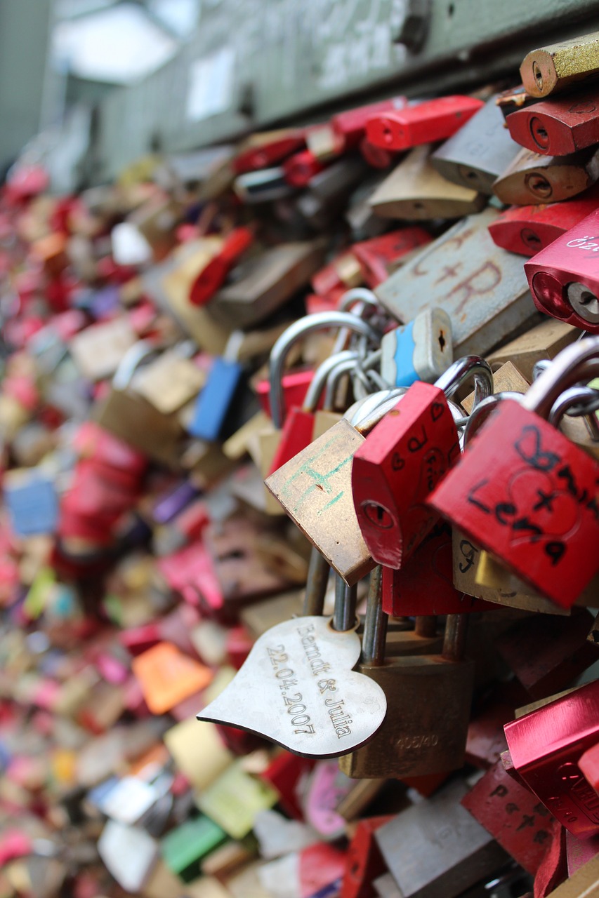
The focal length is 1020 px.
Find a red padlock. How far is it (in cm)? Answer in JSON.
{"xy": [409, 464], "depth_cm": 25.3}
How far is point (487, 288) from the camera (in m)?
0.37
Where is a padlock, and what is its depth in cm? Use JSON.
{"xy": [413, 702], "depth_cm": 30.8}
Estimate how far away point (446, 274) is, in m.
0.39
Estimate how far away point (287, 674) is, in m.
0.30
